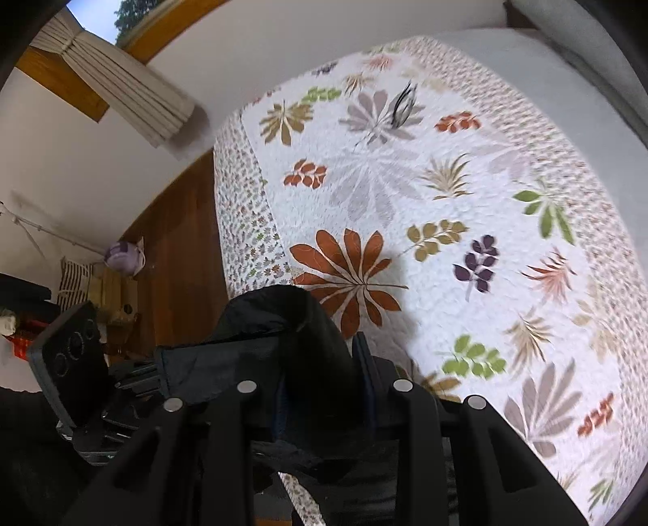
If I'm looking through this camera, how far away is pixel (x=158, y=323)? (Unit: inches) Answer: Around 51.1 inches
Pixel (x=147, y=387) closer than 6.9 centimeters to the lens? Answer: Nope
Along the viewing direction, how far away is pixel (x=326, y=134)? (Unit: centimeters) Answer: Around 44.1 centimeters
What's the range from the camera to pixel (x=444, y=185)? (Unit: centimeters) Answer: Around 35.6 centimeters
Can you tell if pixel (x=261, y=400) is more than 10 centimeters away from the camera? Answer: Nope
